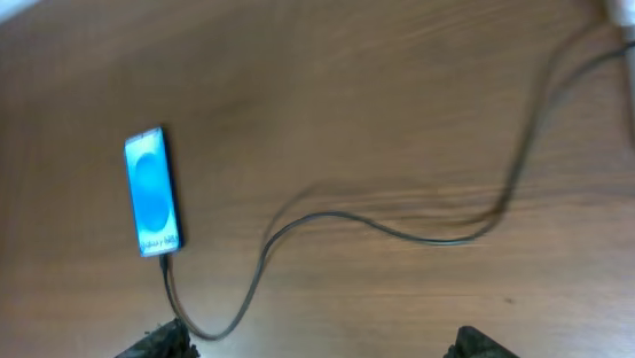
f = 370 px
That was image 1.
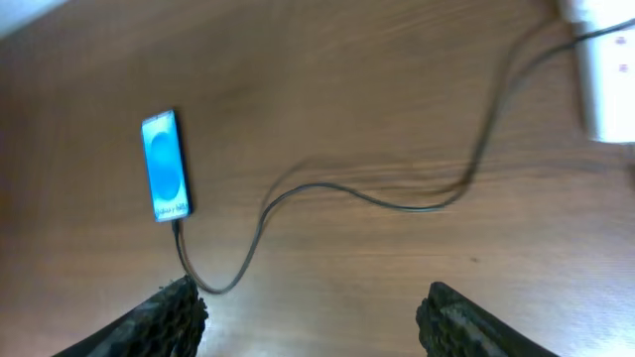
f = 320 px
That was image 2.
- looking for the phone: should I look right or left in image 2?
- left
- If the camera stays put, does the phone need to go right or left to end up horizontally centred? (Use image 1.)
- right
